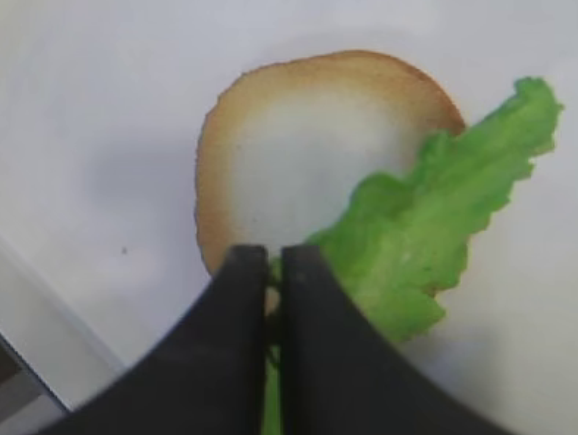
Relative to the camera, point (x=100, y=103) sits at a depth of 28.9 centimeters.
The camera is separated from point (x=90, y=302) by 29.0 centimeters.
The camera's distance to point (x=222, y=144) comes out to 24.6 centimeters.
The range from the camera to point (x=57, y=44) is 29.8 centimeters.
From where the picture was taken, point (x=316, y=362) is about 8.2 centimeters away.
